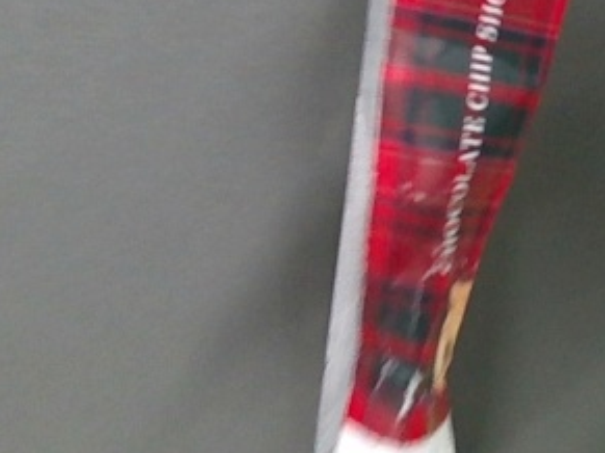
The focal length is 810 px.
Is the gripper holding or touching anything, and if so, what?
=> No gripper is clearly visible
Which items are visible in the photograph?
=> A plaid package with printed lettering, against a plain surface
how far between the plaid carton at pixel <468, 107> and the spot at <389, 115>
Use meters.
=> 0.018 metres.
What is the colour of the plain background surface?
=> Grey
